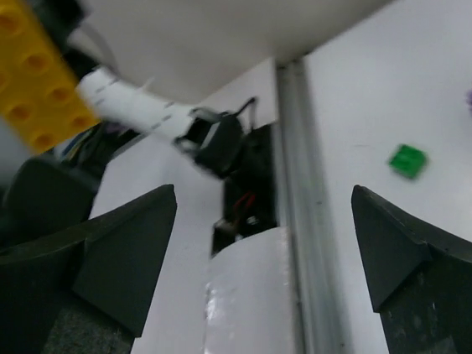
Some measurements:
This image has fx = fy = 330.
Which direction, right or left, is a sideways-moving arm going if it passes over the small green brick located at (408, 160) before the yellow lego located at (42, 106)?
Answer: left
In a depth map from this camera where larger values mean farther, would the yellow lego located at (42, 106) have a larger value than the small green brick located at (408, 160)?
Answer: no
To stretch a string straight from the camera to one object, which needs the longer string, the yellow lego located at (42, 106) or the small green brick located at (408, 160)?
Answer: the small green brick
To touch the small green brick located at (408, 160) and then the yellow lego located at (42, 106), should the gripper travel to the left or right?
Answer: left
